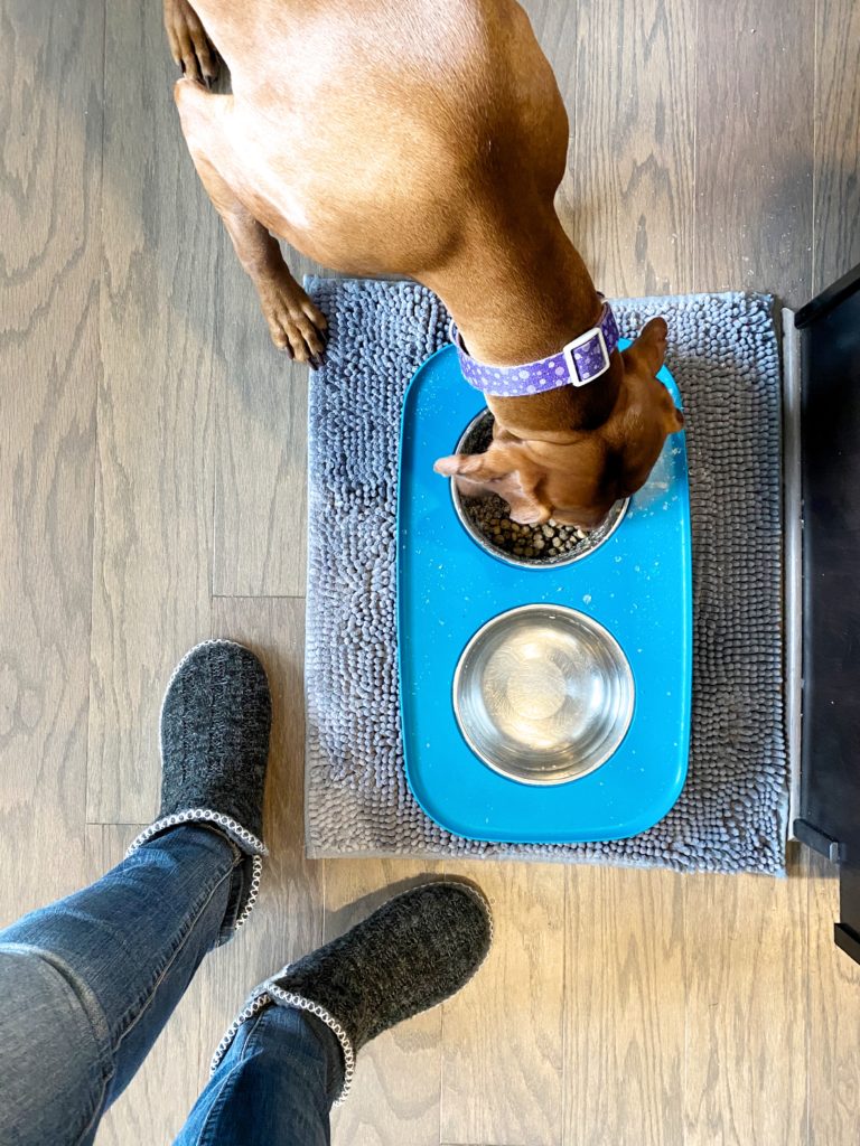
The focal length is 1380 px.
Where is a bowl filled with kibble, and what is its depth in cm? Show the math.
Position in the image: (522, 536)
Edges: (450, 479), (581, 557)
Apparent span = √((581 - 450)² + (557 - 479)²) = 152 px
Physical span ≈ 13.1 cm
Distance from the camera = focal length × physical span / apparent span = 1380 × 13.1 / 152 = 118.9 cm
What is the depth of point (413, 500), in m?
1.176
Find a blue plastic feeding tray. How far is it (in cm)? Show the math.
Position in the image: (538, 651)
Edges: (451, 348), (586, 837)
Apparent span = √((586 - 451)² + (837 - 348)²) = 507 px
Physical span ≈ 43.3 cm
Distance from the camera = focal length × physical span / apparent span = 1380 × 43.3 / 507 = 117.9 cm
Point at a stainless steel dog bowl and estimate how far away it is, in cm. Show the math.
Position in the image: (543, 695)
Edges: (464, 651), (624, 735)
Apparent span = √((624 - 464)² + (735 - 651)²) = 181 px
Physical span ≈ 15.8 cm
Distance from the camera = focal length × physical span / apparent span = 1380 × 15.8 / 181 = 120.5 cm
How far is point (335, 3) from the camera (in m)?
0.950
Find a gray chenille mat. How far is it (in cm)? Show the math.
Position in the image: (722, 585)
Edges: (309, 448), (782, 723)
Apparent span = √((782 - 309)² + (723 - 448)²) = 547 px
Physical span ≈ 49.1 cm
Distance from the camera = focal length × physical span / apparent span = 1380 × 49.1 / 547 = 123.9 cm
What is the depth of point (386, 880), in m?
1.263
